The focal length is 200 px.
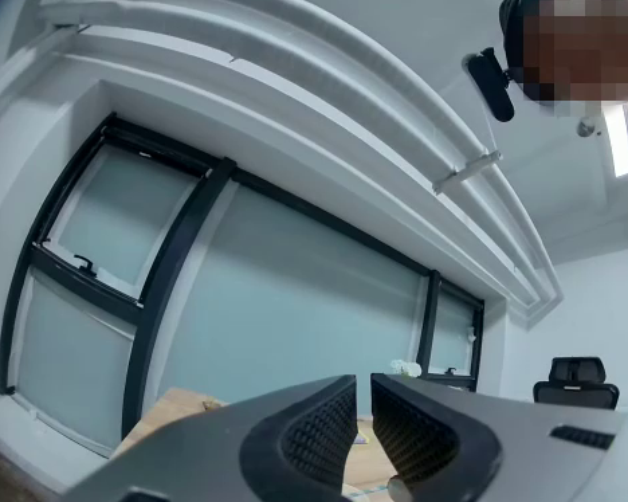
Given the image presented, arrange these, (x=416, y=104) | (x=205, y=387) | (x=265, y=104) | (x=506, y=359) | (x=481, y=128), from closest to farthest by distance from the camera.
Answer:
1. (x=416, y=104)
2. (x=205, y=387)
3. (x=265, y=104)
4. (x=506, y=359)
5. (x=481, y=128)

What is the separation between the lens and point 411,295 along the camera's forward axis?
1404mm

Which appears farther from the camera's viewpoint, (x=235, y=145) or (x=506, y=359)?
(x=506, y=359)

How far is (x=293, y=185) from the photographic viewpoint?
1130 millimetres

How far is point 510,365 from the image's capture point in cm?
122.3

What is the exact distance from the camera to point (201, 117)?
849 millimetres

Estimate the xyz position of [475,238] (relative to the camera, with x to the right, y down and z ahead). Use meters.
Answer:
(1.193, -0.122, 1.204)

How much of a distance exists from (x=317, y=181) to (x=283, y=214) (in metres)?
0.298

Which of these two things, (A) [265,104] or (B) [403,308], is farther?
(B) [403,308]

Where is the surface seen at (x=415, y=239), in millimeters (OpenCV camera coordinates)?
(641, -83, 1180)

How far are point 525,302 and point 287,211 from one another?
3.037 metres

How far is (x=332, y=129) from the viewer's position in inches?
38.00

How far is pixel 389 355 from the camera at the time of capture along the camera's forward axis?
119.9cm

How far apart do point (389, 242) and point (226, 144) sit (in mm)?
1140

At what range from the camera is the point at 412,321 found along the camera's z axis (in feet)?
4.403

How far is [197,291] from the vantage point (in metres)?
0.946

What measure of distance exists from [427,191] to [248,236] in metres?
1.058

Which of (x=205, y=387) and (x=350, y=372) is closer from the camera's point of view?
(x=205, y=387)

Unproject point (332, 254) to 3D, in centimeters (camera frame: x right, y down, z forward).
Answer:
(11.1, 2.0, 125.4)

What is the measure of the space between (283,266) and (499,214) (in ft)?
5.007

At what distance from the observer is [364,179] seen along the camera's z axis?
3.530 feet

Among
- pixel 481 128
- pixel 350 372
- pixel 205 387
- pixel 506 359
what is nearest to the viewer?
pixel 205 387

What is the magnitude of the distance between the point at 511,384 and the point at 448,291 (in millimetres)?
1363
